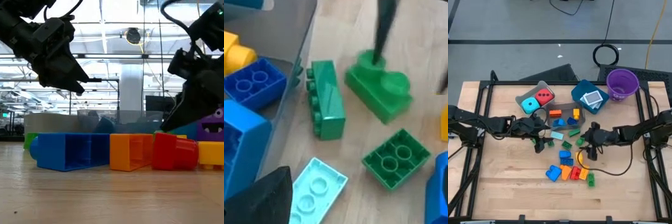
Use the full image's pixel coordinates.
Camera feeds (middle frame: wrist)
**Question:** Tell me the distance between the camera and the pale cyan brick seen at (313, 196).
**Answer:** 216 mm

**Question:** What does the long green brick seen at (325, 98) measure across?
**Answer:** 27 mm

**Question:** Need the long green brick seen at (325, 98)'s length.
**Answer:** 70 mm

**Question:** Next, the distance between the long green brick seen at (325, 98) and the pale cyan brick seen at (313, 196).
**Answer:** 79 mm

